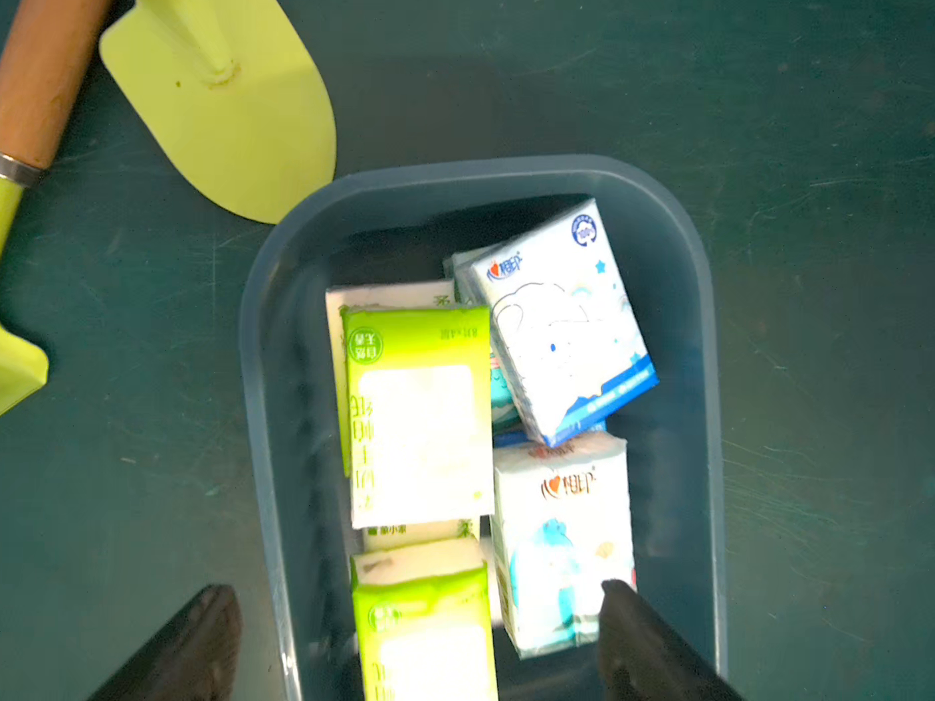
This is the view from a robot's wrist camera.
1. What advance is still needed to bring the fingertips level with the blue packet @ (562, 539) in inches? Leave out the unit.
2.3
2. Measure how far the green packet @ (418, 414) is from the gripper's fingertips. Use inches. Leave out the unit.
2.8
3. Operator question: how far should I jog the arm left/right and up/down to center on the yellow-green shovel @ (216, 90) in inches? Leave out the unit. Count right and up as positive.
(-3.2, 3.4)
4. What is the remaining forward travel for the fingers to reach the yellow-green shovel @ (216, 90) in inches? Leave out the unit.
5.5
5. How far do I need to slide sideways to line up with the blue packet @ (562, 539) in inches? Leave out the unit. Use signs: + is right.
2.2
